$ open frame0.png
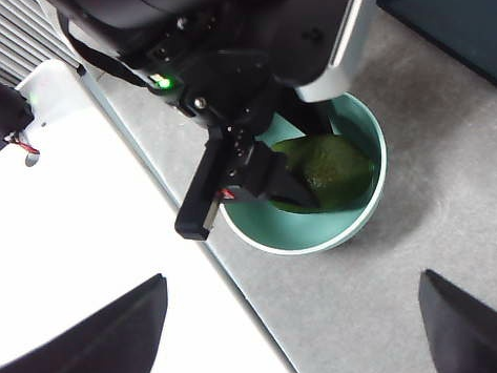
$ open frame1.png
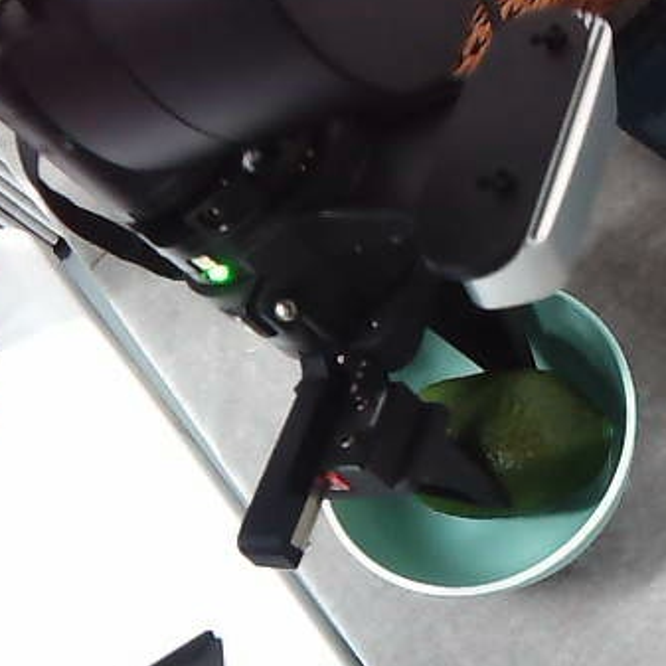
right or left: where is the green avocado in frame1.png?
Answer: right
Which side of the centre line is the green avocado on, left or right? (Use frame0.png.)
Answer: right
